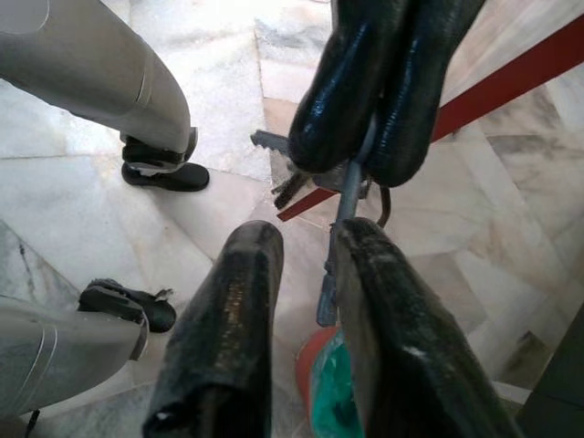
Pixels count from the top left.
Q1. Judging from the image, how far is the point at (100, 241) from the point at (478, 279), in mm? Answer in a sentence.
A1. The estimated distance from the point at (478, 279) to the point at (100, 241) is 893 millimeters.

Q2. Of the point at (568, 20) and the point at (261, 291), which one is farther from the camera? Answer in a sentence.
A2. In terms of distance to the camera, between the point at (261, 291) and the point at (568, 20) the larger belongs to the point at (568, 20).

Q3. Which of these is closer to the viewer: the point at (478, 279) or the point at (67, 286)? Answer in a sentence.
A3. Between the point at (478, 279) and the point at (67, 286), the one that comes first in depth is the point at (67, 286).

Q4. Q: distance between the point at (363, 95) and the point at (261, 291), in mm? Answer in a sentence.
A4. The point at (363, 95) and the point at (261, 291) sit about 55 millimeters from each other.

